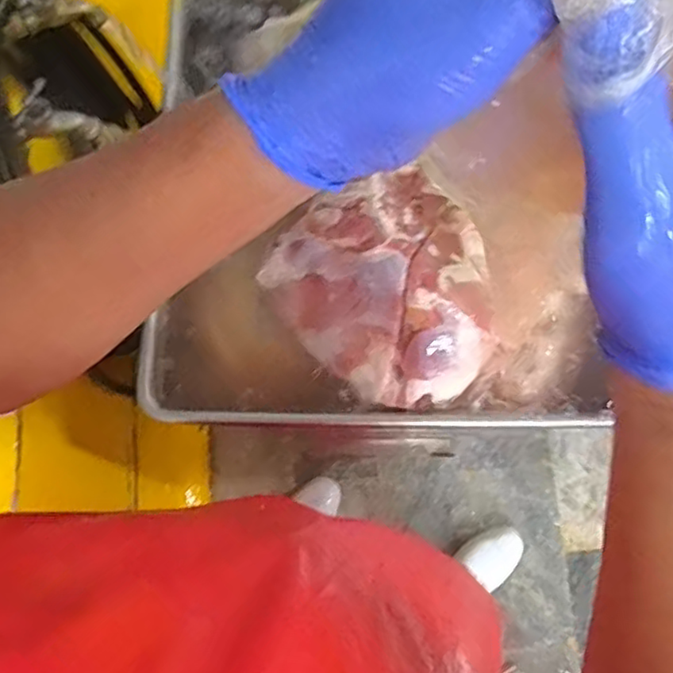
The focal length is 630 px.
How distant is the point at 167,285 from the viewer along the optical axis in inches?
11.23

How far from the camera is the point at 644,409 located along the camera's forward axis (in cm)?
22.9

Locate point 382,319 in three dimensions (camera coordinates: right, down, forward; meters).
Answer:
(0.058, -0.021, 0.779)

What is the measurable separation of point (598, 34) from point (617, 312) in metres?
0.092

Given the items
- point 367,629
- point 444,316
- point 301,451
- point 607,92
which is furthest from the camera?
point 301,451

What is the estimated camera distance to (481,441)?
4.655 ft

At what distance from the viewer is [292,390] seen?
0.854 m

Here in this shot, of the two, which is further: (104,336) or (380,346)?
(380,346)

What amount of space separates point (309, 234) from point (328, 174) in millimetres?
577

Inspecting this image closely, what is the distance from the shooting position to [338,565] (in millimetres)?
336

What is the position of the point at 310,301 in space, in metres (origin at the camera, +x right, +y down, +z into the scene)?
(-0.033, -0.045, 0.821)

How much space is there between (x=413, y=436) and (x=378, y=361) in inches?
14.88

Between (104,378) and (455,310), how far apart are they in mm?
646

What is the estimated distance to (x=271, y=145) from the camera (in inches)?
8.46

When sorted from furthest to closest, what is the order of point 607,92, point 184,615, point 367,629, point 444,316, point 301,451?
point 301,451 → point 444,316 → point 367,629 → point 184,615 → point 607,92

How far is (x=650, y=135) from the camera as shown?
0.592ft

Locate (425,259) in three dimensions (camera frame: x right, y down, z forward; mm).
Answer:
(111, -95, 773)

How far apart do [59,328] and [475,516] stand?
130.8 cm

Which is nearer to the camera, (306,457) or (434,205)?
(434,205)

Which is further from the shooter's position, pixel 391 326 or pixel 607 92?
pixel 391 326

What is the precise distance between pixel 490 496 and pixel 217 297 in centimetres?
86.8

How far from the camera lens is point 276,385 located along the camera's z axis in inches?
33.80

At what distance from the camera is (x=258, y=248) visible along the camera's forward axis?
853 millimetres
